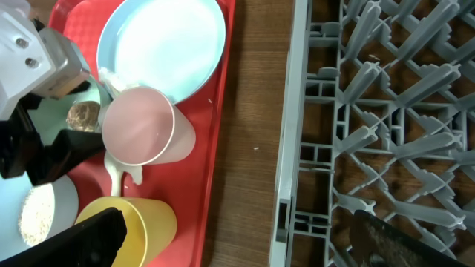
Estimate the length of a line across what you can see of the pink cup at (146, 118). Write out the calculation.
Physical size ≈ 7.5 cm
Edges: (144, 87), (151, 164)
Size in the image = √((151 − 144)² + (164 − 87)²) = 77 px
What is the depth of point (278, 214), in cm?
17.1
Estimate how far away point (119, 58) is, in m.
0.345
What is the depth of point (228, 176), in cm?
28.5
